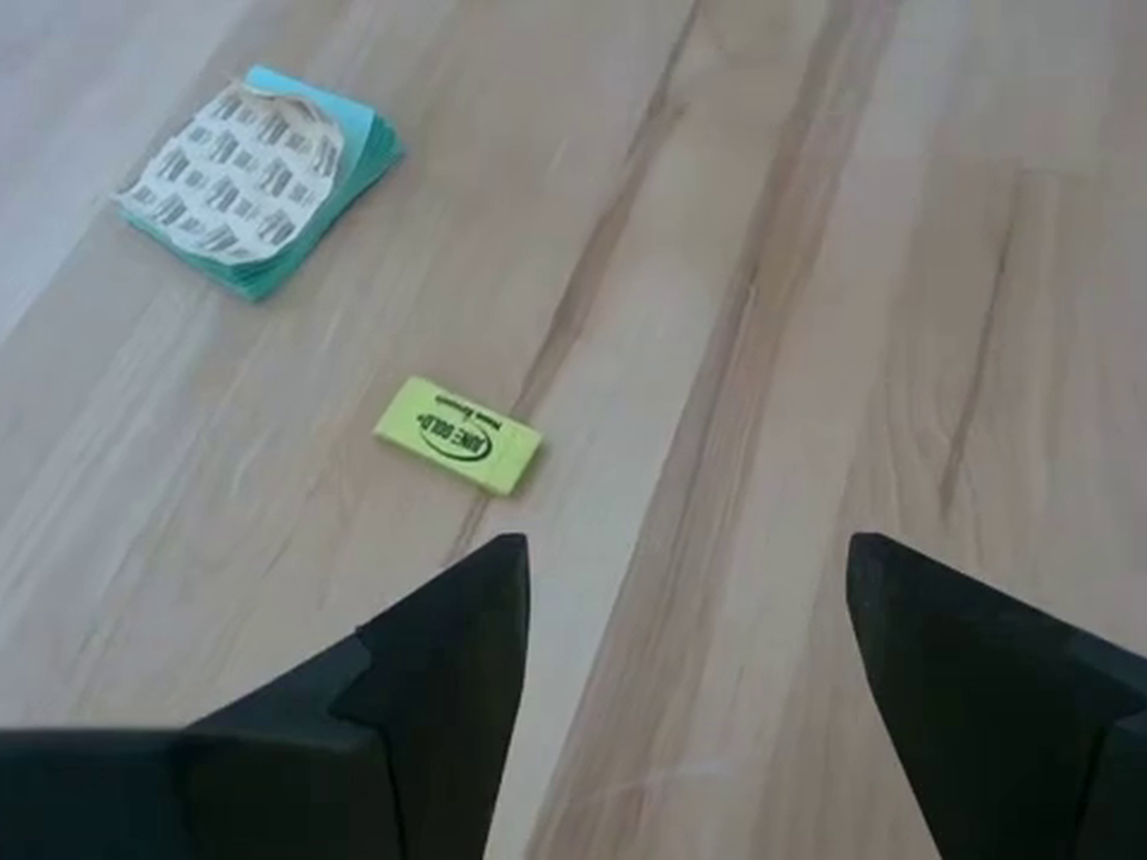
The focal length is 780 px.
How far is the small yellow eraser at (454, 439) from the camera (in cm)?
22.1
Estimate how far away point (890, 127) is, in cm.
24.4
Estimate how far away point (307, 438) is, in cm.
23.1
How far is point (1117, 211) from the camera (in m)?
0.219
